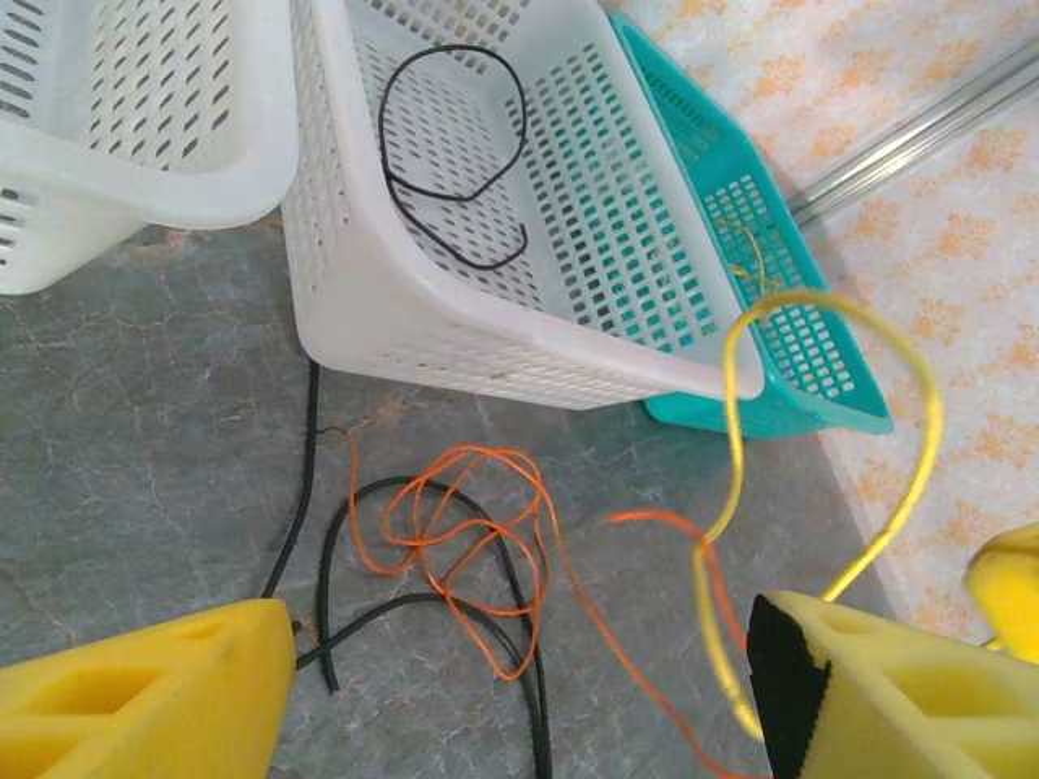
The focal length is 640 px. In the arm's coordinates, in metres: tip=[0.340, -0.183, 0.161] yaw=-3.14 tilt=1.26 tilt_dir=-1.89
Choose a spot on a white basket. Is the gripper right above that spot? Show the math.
White basket: pixel (150, 109)
Where the gripper would land: (150, 753)
Error right in the picture ≈ -0.081 m
Error up in the picture ≈ 0.167 m
Picture right, in the arm's axes = (cos(yaw), sin(yaw)) = (cos(-3.14), sin(-3.14)) = (-1.000, -0.002)
Picture up, in the arm's axes = (-sin(yaw), cos(yaw)) = (0.002, -1.000)
Move = error right × picture right + error up × picture up = -0.081 × (-1.000, -0.002) + 0.167 × (0.002, -1.000) = (0.081, -0.167) m
New position = tip + move = (0.340, -0.183) + (0.081, -0.167) = (0.421, -0.350) m
Distance to move = √(0.081² + (-0.167)²) = 0.186 m
Lined up (within 0.02 m)? 0.186 ≥ 0.02, so no
